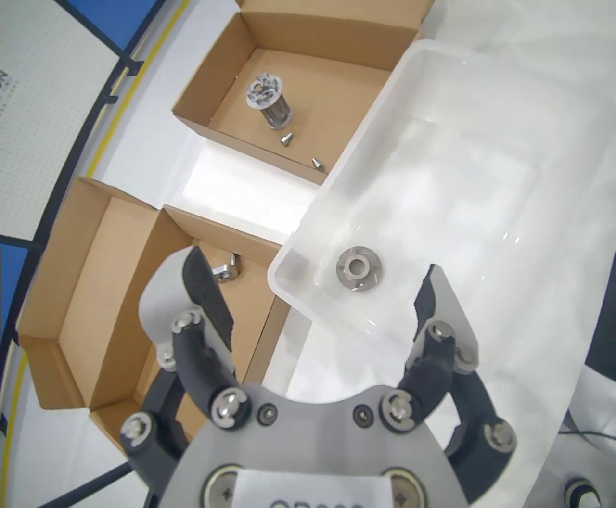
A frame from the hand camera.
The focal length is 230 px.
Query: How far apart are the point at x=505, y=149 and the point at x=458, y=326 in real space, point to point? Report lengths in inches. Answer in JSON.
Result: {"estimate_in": 11.4}
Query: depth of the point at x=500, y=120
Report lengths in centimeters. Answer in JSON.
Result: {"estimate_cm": 26.3}
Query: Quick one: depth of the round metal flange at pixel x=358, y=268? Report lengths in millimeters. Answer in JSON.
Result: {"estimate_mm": 270}
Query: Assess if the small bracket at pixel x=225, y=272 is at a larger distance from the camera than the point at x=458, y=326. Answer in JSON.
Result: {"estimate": true}
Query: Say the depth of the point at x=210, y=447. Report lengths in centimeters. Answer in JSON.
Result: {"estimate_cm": 5.4}
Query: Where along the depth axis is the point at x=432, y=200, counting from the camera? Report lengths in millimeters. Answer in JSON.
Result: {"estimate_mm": 274}
